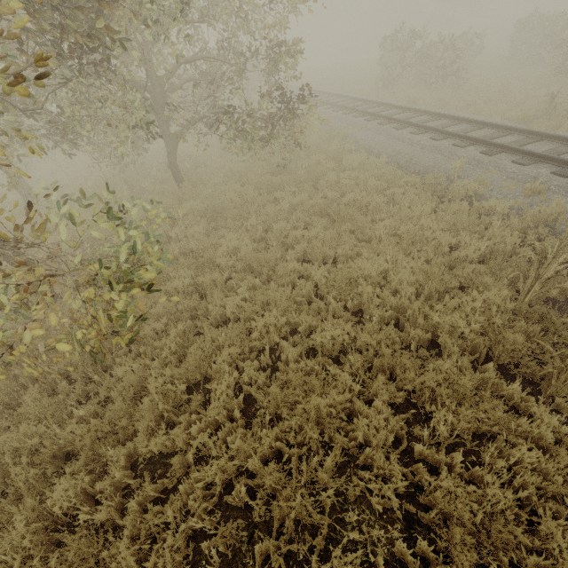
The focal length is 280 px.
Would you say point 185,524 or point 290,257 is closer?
point 185,524

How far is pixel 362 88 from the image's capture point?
71.6 feet

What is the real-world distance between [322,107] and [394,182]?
35.5 ft

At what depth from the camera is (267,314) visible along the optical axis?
4734mm

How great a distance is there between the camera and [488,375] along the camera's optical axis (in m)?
3.89

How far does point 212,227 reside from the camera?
27.3 ft

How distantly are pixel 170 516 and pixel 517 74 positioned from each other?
87.3ft

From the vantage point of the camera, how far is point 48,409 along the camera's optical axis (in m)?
4.00

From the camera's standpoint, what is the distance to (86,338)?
151 inches

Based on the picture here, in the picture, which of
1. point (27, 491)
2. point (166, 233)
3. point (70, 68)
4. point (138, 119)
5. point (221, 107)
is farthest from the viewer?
point (221, 107)

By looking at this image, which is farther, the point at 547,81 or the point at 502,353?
the point at 547,81

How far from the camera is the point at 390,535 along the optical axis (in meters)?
2.87

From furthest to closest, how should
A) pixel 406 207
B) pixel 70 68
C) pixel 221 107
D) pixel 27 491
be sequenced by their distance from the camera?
pixel 221 107, pixel 406 207, pixel 70 68, pixel 27 491

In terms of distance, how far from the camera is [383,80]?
19.9m

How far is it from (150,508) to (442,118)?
580 inches

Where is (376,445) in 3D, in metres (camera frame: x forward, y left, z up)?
(3.52, -1.15, -2.01)

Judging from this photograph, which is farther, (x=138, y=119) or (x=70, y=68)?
(x=138, y=119)

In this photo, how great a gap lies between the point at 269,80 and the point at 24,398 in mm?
10002

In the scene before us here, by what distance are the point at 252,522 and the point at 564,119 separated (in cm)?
1529

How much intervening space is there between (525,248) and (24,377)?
950cm

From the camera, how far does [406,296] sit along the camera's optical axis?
515 centimetres

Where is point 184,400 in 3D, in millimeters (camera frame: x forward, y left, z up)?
(4289, 1508, -1763)

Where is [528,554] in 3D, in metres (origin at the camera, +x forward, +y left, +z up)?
(2.54, -2.19, -2.42)
